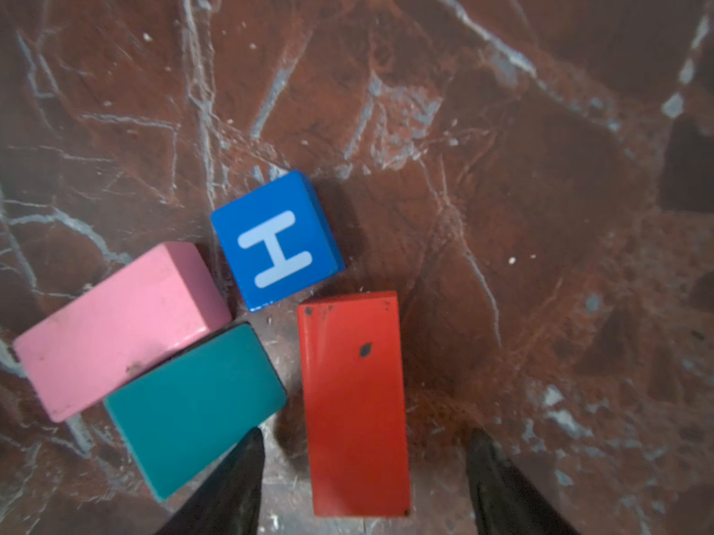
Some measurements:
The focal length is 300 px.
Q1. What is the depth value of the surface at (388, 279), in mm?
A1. Roughly 99 mm from the viewpoint.

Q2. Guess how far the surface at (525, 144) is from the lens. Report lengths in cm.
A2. The surface at (525, 144) sits about 9.3 cm away.

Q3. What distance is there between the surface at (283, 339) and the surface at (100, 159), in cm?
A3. Around 8.8 cm.

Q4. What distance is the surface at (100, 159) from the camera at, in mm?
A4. Its depth is about 108 mm.

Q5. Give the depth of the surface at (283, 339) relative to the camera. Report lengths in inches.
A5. Roughly 4.1 in.

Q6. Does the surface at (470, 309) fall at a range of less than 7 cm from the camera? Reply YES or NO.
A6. NO.

